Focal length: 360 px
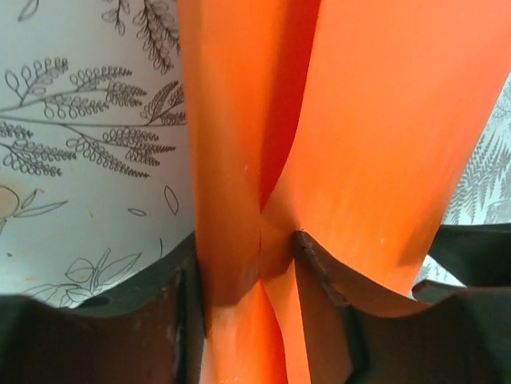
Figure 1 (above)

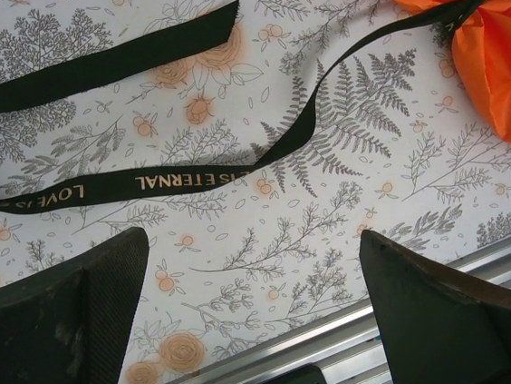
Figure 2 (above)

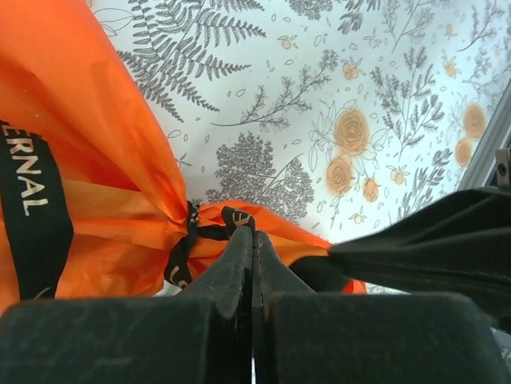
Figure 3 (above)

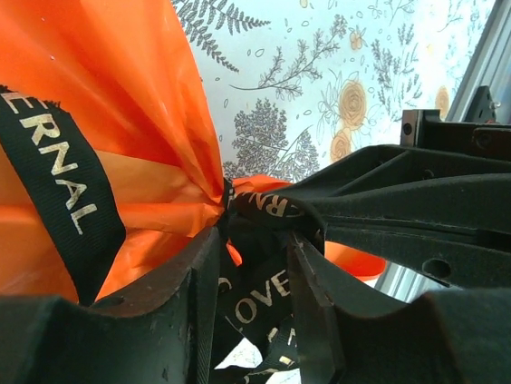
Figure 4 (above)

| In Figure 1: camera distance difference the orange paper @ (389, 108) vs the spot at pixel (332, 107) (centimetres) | 2.5 |
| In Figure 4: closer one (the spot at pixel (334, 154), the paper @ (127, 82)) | paper @ (127, 82) |
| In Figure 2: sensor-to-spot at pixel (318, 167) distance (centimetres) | 30.1 |
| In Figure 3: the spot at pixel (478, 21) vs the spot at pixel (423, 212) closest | spot at pixel (423, 212) |
